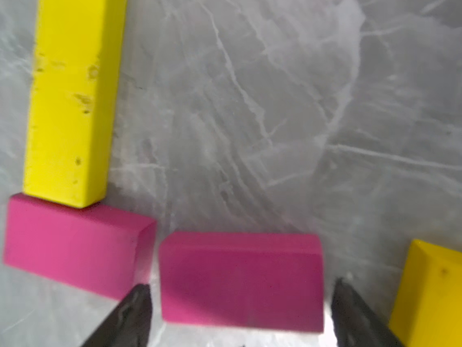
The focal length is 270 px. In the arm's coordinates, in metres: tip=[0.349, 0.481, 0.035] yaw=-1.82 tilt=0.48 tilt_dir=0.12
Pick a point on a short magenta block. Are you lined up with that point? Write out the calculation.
Short magenta block: pixel (240, 282)
Going straight down, the gripper lands at: (232, 300)
Gap right in the image ≈ 0.004 m
Gap up in the image ≈ 0.006 m
Image right, in the arm's axes = (cos(yaw), sin(yaw)) = (cos(-1.82), sin(-1.82)) = (-0.247, -0.969)
Image up, in the arm's axes = (-sin(yaw), cos(yaw)) = (0.969, -0.247)
Move = gap right × image right + gap up × image up = 0.004 × (-0.247, -0.969) + 0.006 × (0.969, -0.247) = (0.005, -0.005) m
New position = tip + move = (0.349, 0.481) + (0.005, -0.005) = (0.354, 0.476) m
Length of the move = √(0.005² + (-0.005)²) = 0.007 m
Lined up (within 0.02 m)? 0.007 < 0.02, so yes
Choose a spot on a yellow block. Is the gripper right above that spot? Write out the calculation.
Yellow block: pixel (456, 311)
Going straight down, the gripper lands at: (232, 300)
Gap right in the image ≈ 0.072 m
Gap up in the image ≈ 0.002 m
Image right, in the arm's axes = (cos(yaw), sin(yaw)) = (cos(-1.82), sin(-1.82)) = (-0.247, -0.969)
Image up, in the arm's axes = (-sin(yaw), cos(yaw)) = (0.969, -0.247)
Move = gap right × image right + gap up × image up = 0.072 × (-0.247, -0.969) + 0.002 × (0.969, -0.247) = (-0.016, -0.070) m
New position = tip + move = (0.349, 0.481) + (-0.016, -0.070) = (0.333, 0.411) m
Length of the move = √((-0.016)² + (-0.070)²) = 0.072 m
Lined up (within 0.02 m)? 0.072 ≥ 0.02, so no
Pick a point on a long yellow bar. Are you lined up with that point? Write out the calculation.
Long yellow bar: pixel (73, 82)
Going straight down, the gripper lands at: (232, 300)
Gap right in the image ≈ -0.063 m
Gap up in the image ≈ 0.072 m
Image right, in the arm's axes = (cos(yaw), sin(yaw)) = (cos(-1.82), sin(-1.82)) = (-0.247, -0.969)
Image up, in the arm's axes = (-sin(yaw), cos(yaw)) = (0.969, -0.247)
Move = gap right × image right + gap up × image up = -0.063 × (-0.247, -0.969) + 0.072 × (0.969, -0.247) = (0.085, 0.043) m
New position = tip + move = (0.349, 0.481) + (0.085, 0.043) = (0.434, 0.524) m
Length of the move = √(0.085² + 0.043²) = 0.095 m
Lined up (within 0.02 m)? 0.095 ≥ 0.02, so no
